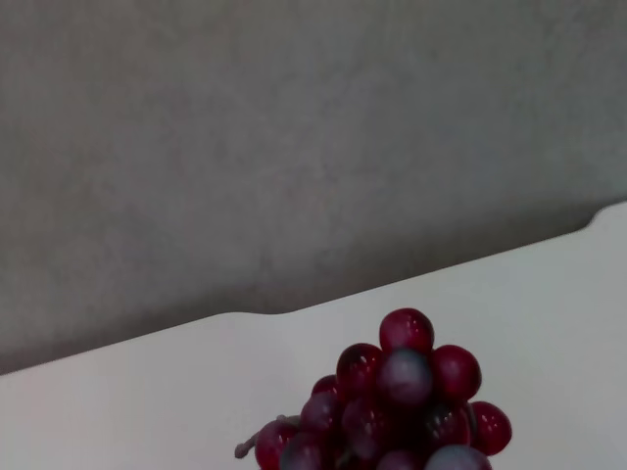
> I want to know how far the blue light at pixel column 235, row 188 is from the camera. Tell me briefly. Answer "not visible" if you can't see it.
not visible
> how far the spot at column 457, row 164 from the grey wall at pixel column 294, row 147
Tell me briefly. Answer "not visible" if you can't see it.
Approximately 0.151 m.
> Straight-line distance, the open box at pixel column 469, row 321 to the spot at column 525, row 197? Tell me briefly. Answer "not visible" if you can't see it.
not visible
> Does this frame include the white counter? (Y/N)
Y
